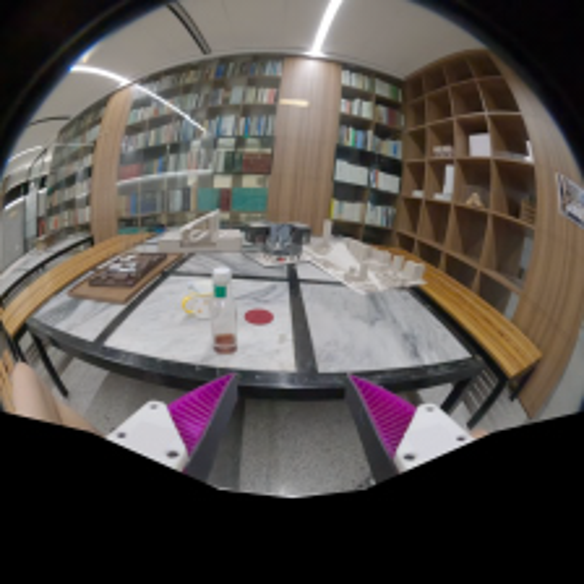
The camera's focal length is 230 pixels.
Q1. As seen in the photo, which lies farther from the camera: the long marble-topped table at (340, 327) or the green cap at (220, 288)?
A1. The long marble-topped table

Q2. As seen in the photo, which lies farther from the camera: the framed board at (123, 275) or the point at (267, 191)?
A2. The point at (267, 191)

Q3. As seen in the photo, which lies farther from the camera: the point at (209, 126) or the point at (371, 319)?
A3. The point at (209, 126)

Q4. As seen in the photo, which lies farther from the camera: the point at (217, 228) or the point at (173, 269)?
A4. The point at (217, 228)

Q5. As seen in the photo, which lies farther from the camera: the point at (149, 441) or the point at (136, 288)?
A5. The point at (136, 288)

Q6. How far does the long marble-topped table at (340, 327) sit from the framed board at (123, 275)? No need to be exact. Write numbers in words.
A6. Eighty-nine centimetres

